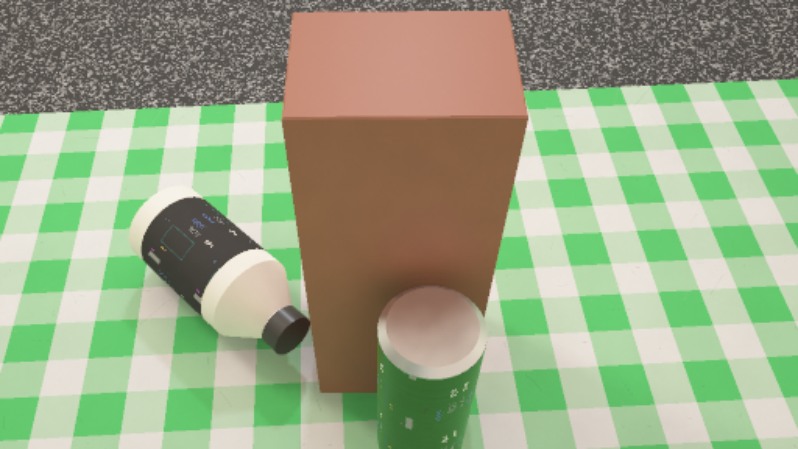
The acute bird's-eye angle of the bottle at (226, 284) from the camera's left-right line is 43 deg.
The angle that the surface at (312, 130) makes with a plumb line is 0 deg.
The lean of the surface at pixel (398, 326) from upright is 90 deg.
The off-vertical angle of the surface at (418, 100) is 90 deg.
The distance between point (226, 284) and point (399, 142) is 20cm.
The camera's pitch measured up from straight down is 41 deg.
